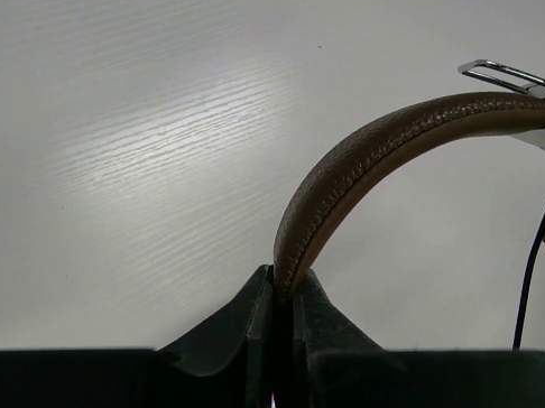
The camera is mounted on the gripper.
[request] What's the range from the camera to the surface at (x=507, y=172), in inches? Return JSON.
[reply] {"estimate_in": 16.2}
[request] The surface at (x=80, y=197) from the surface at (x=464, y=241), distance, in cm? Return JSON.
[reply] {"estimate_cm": 30.7}
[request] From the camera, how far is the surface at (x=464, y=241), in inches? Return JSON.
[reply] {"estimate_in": 14.8}
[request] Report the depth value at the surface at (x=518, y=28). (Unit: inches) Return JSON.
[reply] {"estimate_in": 18.0}
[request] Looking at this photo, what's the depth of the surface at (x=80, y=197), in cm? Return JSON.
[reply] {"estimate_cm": 27.2}
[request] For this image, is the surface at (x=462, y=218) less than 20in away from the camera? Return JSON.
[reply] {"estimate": true}
